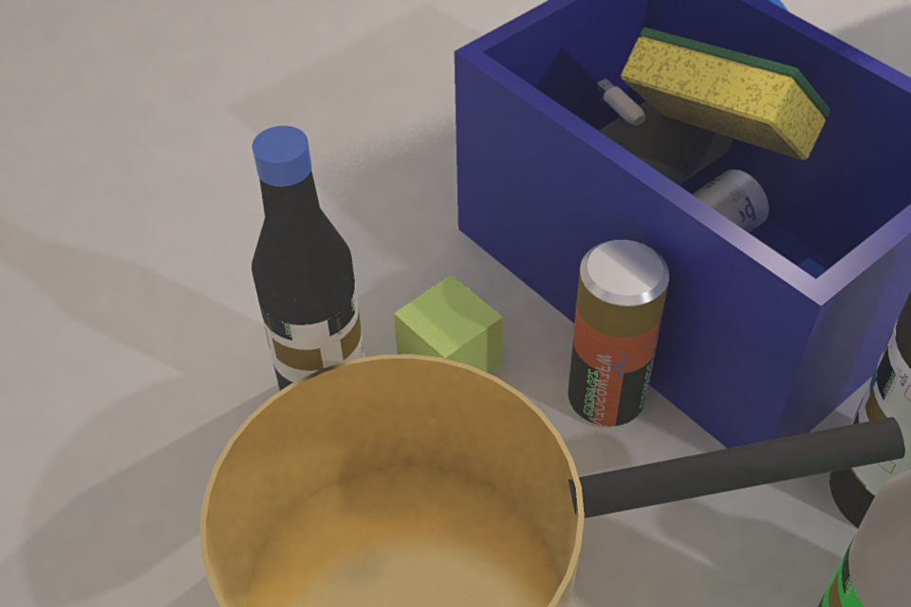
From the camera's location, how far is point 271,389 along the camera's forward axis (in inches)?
30.42

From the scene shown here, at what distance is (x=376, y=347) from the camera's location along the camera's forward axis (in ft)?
2.61

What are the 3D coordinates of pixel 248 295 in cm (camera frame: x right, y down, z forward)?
(-15.5, -0.6, 83.0)

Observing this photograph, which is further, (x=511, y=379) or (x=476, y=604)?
(x=511, y=379)

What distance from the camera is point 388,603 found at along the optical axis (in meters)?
0.66

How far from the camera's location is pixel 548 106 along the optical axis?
2.304 feet

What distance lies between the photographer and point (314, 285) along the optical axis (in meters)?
0.64

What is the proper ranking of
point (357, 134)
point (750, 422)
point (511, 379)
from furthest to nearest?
1. point (357, 134)
2. point (511, 379)
3. point (750, 422)

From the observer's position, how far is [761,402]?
26.69 inches

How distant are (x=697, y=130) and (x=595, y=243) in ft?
0.45

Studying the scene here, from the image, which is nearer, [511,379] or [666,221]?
[666,221]

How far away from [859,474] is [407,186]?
1.372ft

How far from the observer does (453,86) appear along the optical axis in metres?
0.99

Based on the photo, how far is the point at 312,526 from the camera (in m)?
0.70

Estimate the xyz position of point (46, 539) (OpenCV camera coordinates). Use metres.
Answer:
(-0.258, 0.149, 0.700)

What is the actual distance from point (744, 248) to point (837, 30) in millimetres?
504

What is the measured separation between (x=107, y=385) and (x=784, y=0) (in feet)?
2.35
